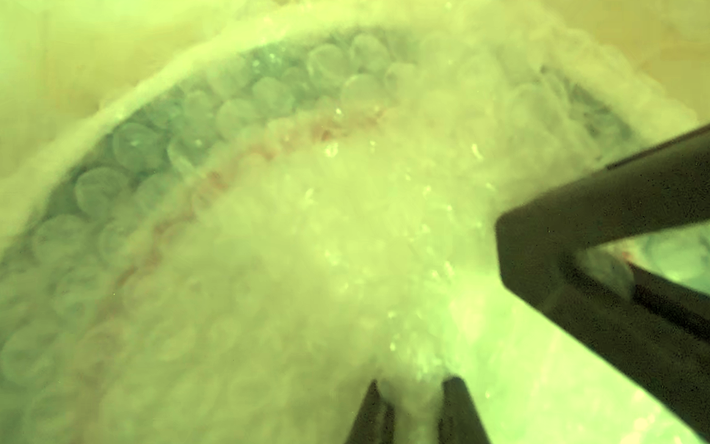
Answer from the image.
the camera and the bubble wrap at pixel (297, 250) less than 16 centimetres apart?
Yep.
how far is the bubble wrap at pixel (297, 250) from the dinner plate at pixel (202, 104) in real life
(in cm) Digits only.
4.0
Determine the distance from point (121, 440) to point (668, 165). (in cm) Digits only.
11.6
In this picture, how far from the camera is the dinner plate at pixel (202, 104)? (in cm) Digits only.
10.2
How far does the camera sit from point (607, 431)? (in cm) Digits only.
10.0
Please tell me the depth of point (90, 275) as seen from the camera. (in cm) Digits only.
10.3
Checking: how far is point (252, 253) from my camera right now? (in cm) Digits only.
10.4
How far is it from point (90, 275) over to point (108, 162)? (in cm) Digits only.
2.4
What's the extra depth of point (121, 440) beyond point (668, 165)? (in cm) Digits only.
5.0
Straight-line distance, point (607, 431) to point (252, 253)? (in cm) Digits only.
9.6
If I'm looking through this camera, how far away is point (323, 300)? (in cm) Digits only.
10.1
